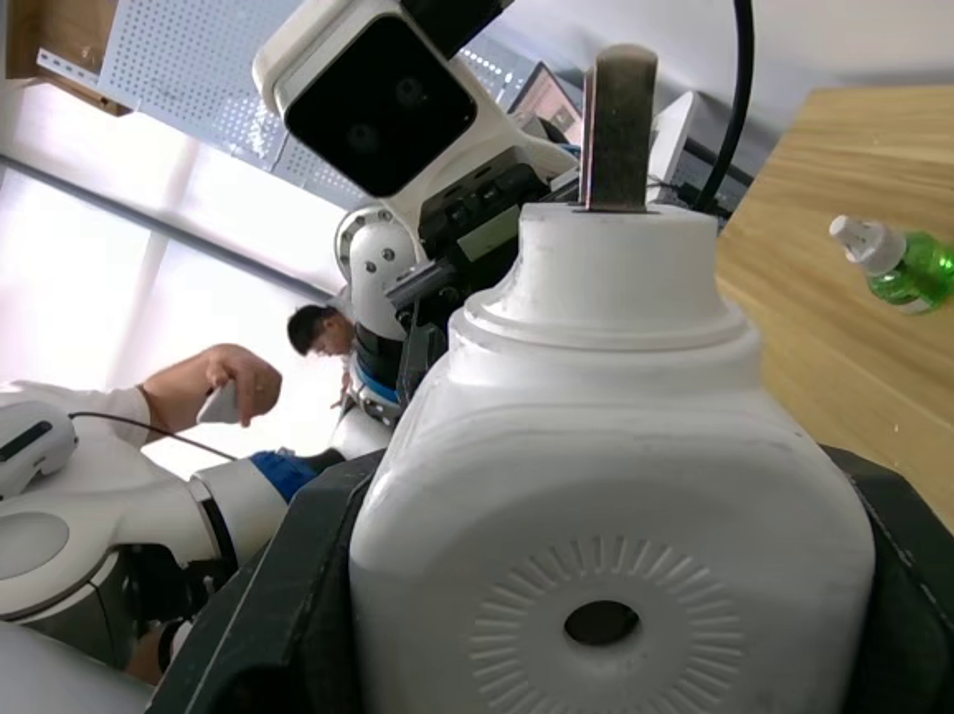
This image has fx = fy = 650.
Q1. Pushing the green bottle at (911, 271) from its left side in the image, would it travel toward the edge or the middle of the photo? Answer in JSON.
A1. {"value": "the edge"}

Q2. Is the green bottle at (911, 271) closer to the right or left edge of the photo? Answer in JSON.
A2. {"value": "right"}

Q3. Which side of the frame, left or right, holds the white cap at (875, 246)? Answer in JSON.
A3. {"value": "right"}

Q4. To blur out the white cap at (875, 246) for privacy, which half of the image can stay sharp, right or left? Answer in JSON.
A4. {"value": "left"}

